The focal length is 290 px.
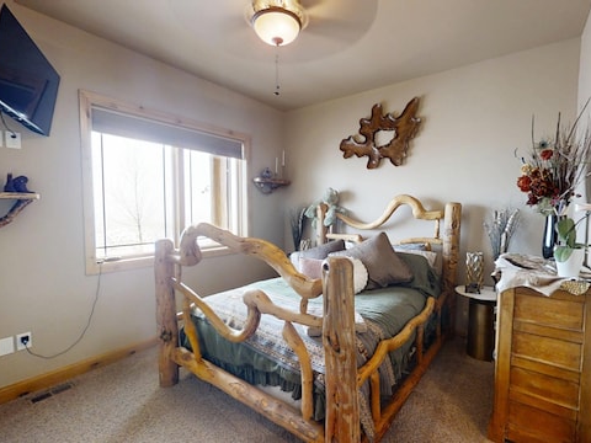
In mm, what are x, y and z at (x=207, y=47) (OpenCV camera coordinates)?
(-700, -1427, 2472)

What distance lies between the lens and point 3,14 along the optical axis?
5.69 feet

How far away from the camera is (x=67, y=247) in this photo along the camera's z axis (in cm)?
234

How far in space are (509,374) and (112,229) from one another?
3040 millimetres

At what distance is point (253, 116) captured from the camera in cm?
360

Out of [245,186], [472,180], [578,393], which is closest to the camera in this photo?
[578,393]

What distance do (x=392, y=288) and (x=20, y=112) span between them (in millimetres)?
2698

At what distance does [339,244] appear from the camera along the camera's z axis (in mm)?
2819

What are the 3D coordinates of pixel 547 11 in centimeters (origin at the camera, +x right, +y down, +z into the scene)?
(170, -141, 180)

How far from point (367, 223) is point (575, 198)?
1.79 metres

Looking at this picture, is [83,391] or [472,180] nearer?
[83,391]

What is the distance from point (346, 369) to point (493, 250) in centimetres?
197

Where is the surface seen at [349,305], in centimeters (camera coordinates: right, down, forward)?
(23, 34, 117)

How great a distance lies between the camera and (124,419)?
1.84 metres

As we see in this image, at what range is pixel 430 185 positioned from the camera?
2805 mm

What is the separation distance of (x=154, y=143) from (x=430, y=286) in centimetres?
276

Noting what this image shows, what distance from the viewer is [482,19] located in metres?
1.92

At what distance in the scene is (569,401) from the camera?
1.25m

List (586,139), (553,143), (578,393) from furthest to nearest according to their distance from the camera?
(553,143), (586,139), (578,393)

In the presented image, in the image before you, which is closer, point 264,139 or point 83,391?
point 83,391

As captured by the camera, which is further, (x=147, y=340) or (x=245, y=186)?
(x=245, y=186)

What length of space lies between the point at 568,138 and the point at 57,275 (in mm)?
3897

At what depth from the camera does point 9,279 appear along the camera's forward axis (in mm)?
2116
